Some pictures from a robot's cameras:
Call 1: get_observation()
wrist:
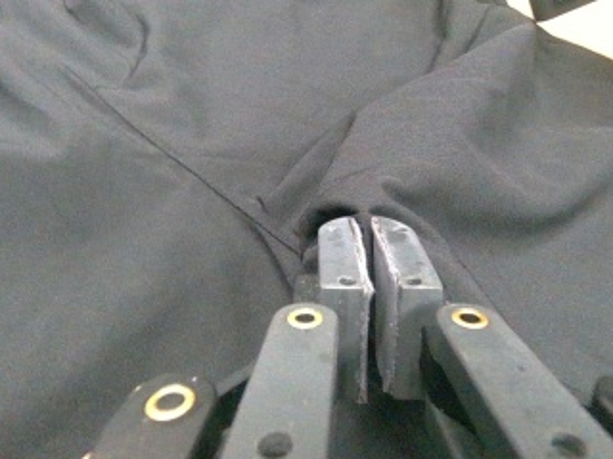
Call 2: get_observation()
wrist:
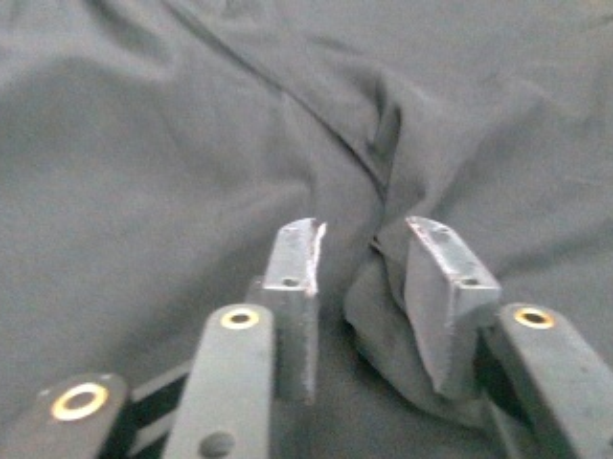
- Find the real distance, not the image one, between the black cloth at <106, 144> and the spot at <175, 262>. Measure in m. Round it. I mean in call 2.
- Best guess: 0.07 m.
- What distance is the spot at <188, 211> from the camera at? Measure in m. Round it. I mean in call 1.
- Estimated at 0.17 m.
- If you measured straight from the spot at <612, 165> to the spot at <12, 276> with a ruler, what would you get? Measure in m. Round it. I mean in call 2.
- Approximately 0.24 m.
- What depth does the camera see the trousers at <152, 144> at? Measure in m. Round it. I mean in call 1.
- Approximately 0.18 m.
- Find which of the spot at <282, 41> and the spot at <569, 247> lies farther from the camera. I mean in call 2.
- Farther: the spot at <282, 41>
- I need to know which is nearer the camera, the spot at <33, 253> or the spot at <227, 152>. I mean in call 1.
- Pretty sure it's the spot at <33, 253>.
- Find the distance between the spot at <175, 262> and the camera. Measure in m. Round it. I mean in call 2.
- It's 0.13 m away.
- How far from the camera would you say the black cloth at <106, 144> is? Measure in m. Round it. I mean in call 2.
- 0.17 m from the camera.
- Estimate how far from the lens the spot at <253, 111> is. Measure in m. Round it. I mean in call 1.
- It's about 0.21 m away.
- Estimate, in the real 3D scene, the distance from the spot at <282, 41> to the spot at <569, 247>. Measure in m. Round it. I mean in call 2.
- Straight line: 0.16 m.
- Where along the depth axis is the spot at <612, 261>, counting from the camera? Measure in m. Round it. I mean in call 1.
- Roughly 0.17 m from the viewpoint.
